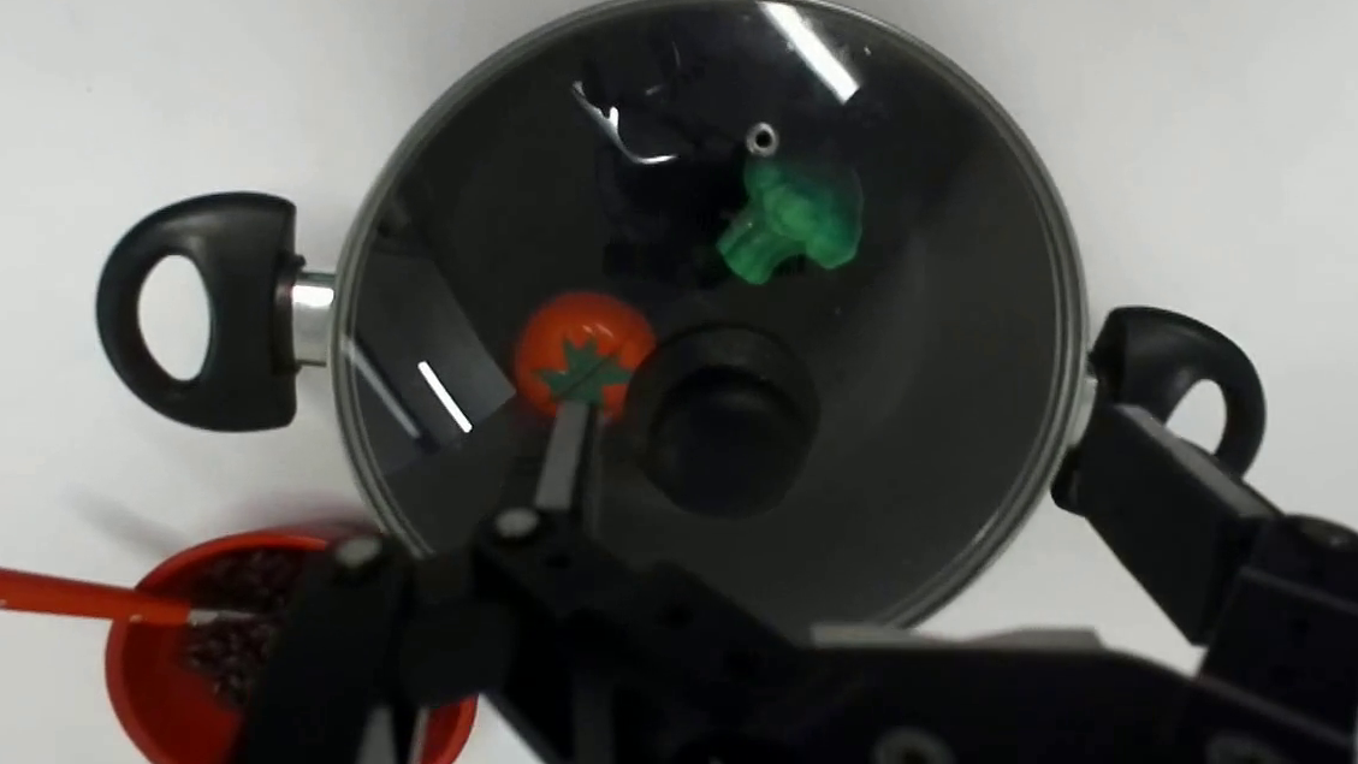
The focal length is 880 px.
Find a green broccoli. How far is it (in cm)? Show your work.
Location: (798, 215)
Edges: (731, 220), (861, 220)
Size in the image = 861 − 731 = 130 px
Physical size ≈ 5.1 cm
Distance from the camera = focal length × physical size ÷ size in the image = 880 × 5.1 ÷ 130 = 34.5 cm
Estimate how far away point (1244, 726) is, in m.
0.075
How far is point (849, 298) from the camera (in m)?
0.376
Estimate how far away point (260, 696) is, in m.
0.086
